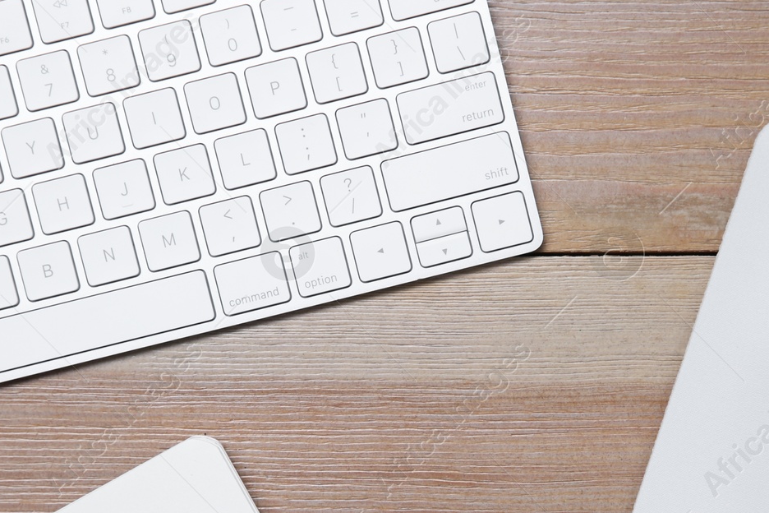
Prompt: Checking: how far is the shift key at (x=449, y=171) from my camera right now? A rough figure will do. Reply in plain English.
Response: The depth of the shift key at (x=449, y=171) is 36 cm.

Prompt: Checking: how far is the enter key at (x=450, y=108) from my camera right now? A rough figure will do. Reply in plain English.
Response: The depth of the enter key at (x=450, y=108) is 36 cm.

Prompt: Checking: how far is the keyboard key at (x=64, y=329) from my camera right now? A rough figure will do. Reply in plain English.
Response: The depth of the keyboard key at (x=64, y=329) is 36 cm.

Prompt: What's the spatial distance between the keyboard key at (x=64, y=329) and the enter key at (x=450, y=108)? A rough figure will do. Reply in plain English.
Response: The distance from the keyboard key at (x=64, y=329) to the enter key at (x=450, y=108) is 14 cm.

